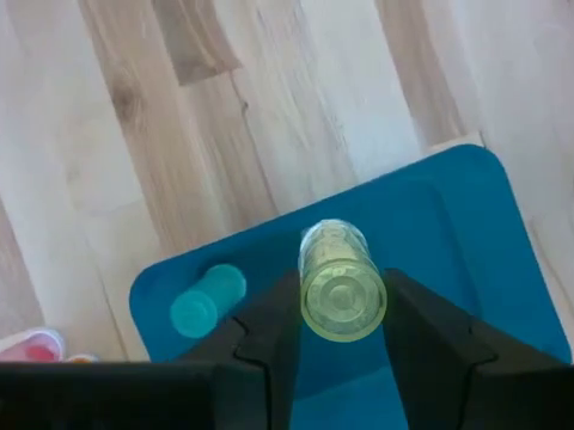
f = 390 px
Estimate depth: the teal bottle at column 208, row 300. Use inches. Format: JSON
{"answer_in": 7.3}
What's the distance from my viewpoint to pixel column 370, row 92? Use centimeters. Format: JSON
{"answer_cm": 24.1}
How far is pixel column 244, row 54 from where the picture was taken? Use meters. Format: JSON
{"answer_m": 0.244}
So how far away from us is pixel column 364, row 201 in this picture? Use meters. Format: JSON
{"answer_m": 0.243}
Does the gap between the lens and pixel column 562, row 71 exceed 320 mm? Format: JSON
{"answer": false}
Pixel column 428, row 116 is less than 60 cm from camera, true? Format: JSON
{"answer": true}
